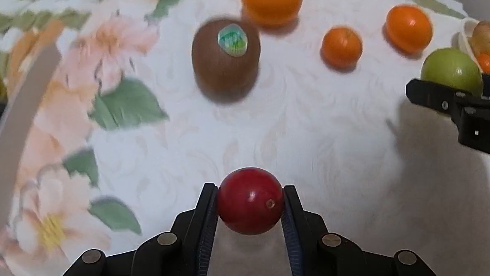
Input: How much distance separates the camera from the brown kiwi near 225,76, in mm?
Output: Depth: 171 mm.
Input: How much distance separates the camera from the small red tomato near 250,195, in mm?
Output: Depth: 100 mm.
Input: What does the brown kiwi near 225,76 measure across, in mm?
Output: Looks like 48 mm.
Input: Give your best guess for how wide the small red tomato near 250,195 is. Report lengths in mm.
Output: I'd estimate 28 mm.
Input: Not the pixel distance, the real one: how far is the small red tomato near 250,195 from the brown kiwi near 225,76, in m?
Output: Around 0.096 m.
